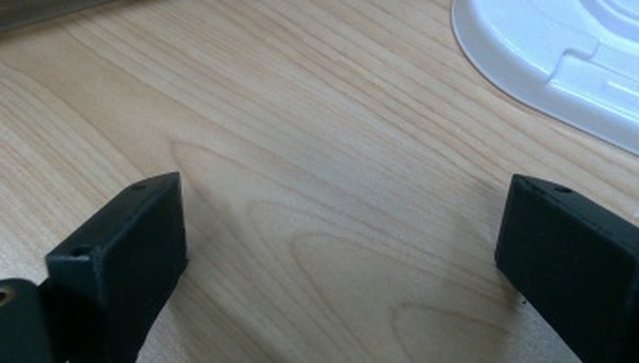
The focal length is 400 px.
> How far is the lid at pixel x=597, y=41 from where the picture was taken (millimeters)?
That's 123 mm.
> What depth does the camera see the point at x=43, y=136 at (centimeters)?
I'd estimate 11.6 cm.
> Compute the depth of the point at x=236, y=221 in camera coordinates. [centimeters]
It's about 10.5 cm away.
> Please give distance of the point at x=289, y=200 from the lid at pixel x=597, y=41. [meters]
Estimated: 0.103 m.
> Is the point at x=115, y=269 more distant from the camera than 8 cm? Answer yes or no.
no
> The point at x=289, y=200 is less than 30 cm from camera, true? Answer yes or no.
yes
